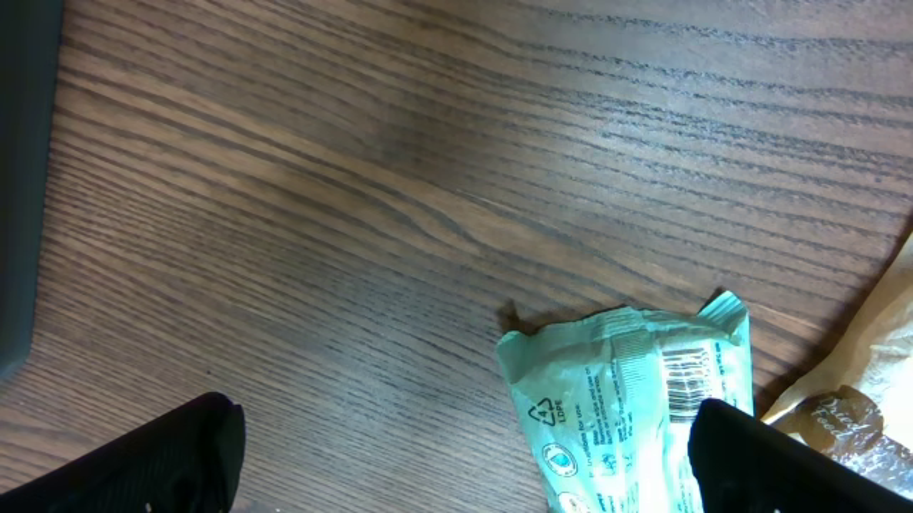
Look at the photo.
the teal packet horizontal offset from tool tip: right: 5.0 cm
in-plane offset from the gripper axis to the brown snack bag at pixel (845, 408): right: 12.1 cm; down: 3.3 cm
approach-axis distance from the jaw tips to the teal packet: 4.4 cm
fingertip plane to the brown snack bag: 3.7 cm
